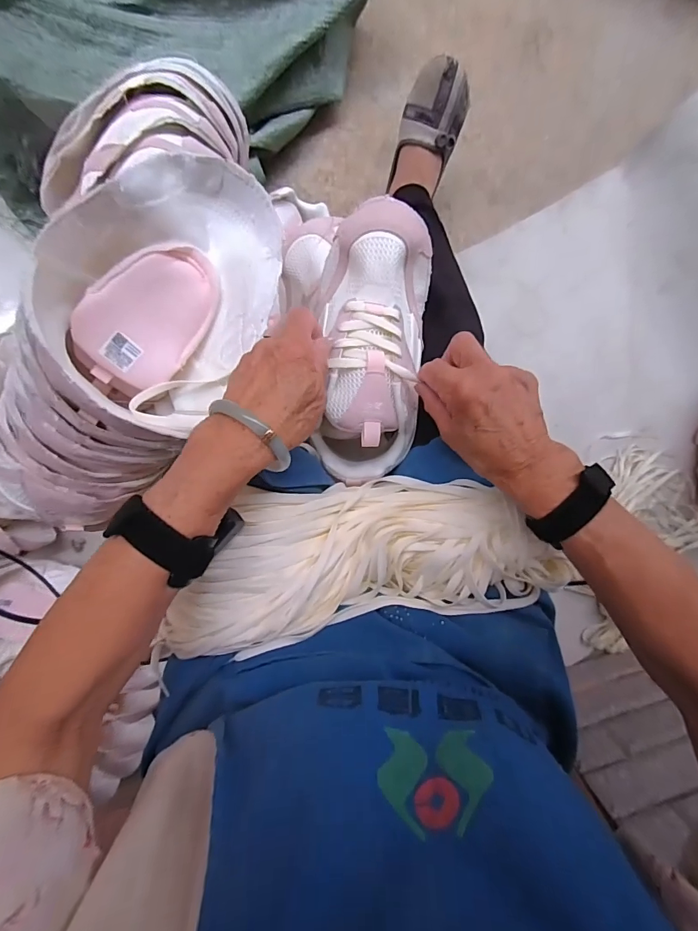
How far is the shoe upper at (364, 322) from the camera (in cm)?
38.4
